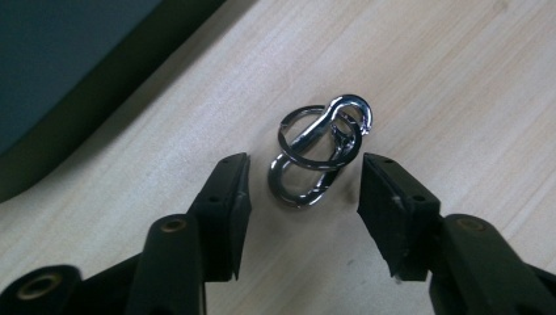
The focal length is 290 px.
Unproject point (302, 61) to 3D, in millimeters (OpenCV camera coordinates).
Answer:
(10, -38, 113)

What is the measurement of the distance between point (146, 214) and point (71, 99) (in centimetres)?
4.9

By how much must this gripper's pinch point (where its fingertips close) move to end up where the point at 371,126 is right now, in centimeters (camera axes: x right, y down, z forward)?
(2.8, -2.0, 0.2)

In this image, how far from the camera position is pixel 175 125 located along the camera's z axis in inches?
4.33

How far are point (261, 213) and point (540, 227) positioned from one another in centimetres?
12.0

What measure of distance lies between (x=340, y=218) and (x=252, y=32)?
3.22 inches

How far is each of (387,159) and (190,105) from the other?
0.07 meters

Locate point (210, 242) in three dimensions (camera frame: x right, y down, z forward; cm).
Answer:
(-1.6, 2.0, 6.9)

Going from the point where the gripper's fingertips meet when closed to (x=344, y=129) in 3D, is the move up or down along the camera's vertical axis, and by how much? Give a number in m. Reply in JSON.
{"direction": "up", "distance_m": 0.019}

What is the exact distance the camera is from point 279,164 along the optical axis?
11.2 centimetres

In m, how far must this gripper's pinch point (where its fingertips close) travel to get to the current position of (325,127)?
0.02

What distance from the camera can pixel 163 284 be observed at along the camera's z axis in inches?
1.99

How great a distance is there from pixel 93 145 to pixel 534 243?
185 mm

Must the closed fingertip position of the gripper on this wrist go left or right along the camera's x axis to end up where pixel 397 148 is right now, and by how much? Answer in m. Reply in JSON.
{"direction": "right", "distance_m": 0.040}

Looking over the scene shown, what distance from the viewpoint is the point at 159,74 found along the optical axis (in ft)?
0.36

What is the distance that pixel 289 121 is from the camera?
113 mm

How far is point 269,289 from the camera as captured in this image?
11.4 centimetres

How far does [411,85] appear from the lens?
0.382ft

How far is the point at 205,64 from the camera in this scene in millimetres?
110

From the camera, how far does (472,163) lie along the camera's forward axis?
119mm

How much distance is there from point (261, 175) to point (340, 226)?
0.125 feet

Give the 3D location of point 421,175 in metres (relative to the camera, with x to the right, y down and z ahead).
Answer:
(0.059, 0.007, 0.117)
